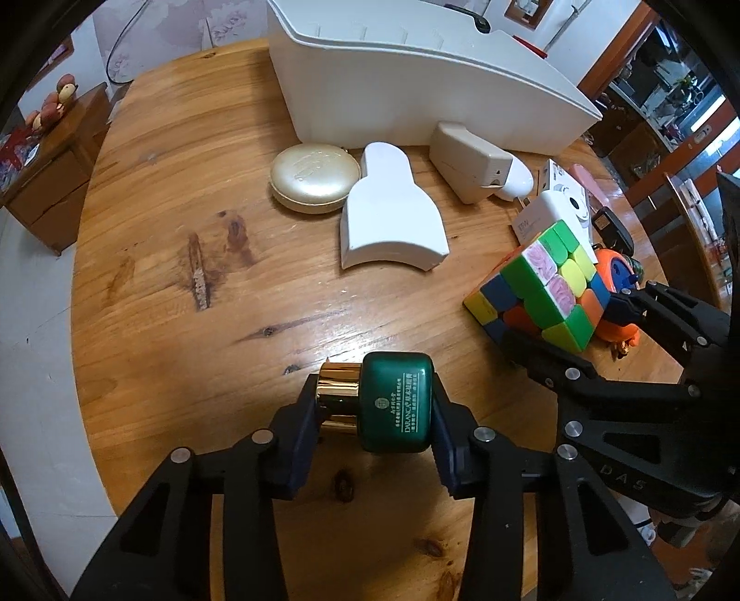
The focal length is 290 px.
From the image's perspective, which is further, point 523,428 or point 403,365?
point 523,428

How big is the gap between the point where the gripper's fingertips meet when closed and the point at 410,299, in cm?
4.8

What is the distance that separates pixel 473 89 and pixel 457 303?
138 mm

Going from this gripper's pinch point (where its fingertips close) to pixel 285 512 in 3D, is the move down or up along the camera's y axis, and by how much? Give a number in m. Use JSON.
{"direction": "down", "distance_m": 0.059}

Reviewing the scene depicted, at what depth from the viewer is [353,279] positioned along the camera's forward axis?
0.14 metres

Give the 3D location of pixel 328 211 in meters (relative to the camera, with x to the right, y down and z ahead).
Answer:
(-0.023, -0.053, 0.146)

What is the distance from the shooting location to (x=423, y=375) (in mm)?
95

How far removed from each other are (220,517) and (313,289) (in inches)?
4.94

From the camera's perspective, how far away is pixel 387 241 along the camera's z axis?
0.13 metres

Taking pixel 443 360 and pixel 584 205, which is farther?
pixel 584 205

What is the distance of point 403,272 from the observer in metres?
0.15

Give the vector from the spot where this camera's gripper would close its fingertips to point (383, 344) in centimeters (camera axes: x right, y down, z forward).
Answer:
(0.6, -1.8, 0.6)

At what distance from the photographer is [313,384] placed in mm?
105

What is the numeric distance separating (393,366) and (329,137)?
0.14m

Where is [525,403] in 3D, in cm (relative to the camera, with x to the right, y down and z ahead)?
(9.1, 5.6, 14.3)

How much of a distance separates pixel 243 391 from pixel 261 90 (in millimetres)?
242

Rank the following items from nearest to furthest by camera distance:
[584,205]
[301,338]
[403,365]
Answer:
[403,365]
[301,338]
[584,205]

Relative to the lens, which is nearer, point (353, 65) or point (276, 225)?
point (353, 65)

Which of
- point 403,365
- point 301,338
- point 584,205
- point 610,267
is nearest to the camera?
point 403,365

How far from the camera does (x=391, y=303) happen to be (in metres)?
0.14

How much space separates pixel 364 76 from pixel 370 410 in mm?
154

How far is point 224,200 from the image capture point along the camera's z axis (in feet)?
0.47

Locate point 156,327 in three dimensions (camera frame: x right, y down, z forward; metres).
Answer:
(-0.109, 0.009, 0.114)

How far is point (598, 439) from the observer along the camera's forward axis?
0.07m

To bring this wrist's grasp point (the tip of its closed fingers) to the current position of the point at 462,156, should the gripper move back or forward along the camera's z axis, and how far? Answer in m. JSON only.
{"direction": "forward", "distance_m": 0.023}

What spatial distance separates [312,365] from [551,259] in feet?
0.39

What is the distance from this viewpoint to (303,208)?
14.1 cm
